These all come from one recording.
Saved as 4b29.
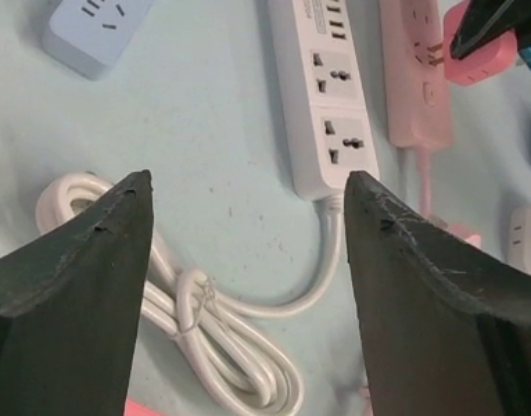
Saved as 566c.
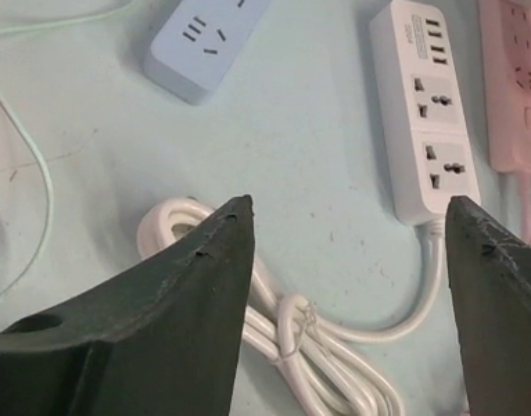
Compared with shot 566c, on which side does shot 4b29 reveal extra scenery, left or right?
Right.
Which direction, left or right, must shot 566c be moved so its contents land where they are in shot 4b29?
Left.
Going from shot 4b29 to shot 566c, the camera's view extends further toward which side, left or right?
Left.
